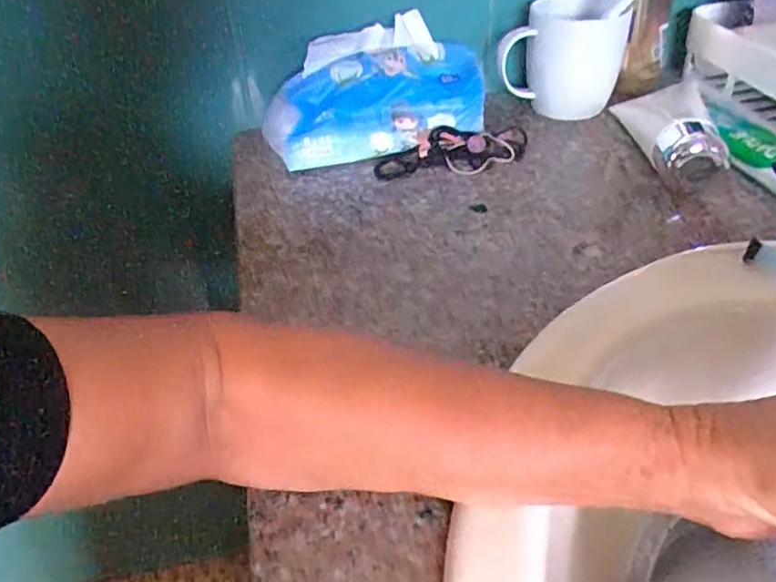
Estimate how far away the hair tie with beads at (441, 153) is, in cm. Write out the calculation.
Edges: (378, 161), (525, 152)
Actual size ≈ 13.3 cm
Size in pixels = √((525 - 378)² + (161 - 152)²) = 147 px
Focal length ≈ 630 px
Distance from the camera = focal length × actual size / size in pixels = 630 × 13.3 / 147 = 57.0 cm
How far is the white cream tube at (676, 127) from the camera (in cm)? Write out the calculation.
Edges: (647, 93), (693, 184)
Actual size ≈ 8.6 cm
Size in pixels = √((693 - 647)² + (184 - 93)²) = 102 px
Distance from the camera = focal length × actual size / size in pixels = 630 × 8.6 / 102 = 53.1 cm
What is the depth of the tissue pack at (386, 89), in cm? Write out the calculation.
Edges: (261, 127), (482, 70)
Actual size ≈ 20.9 cm
Size in pixels = √((482 - 261)² + (127 - 70)²) = 228 px
Distance from the camera = focal length × actual size / size in pixels = 630 × 20.9 / 228 = 57.8 cm
